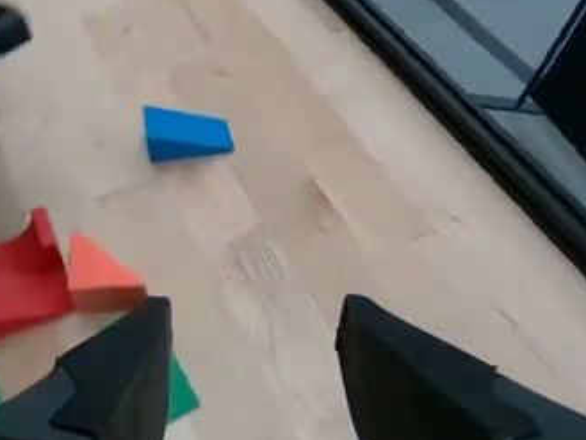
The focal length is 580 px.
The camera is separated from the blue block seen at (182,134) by 15.4 inches.
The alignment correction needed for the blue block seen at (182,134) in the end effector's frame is 1.2 inches left and 1.1 inches down.
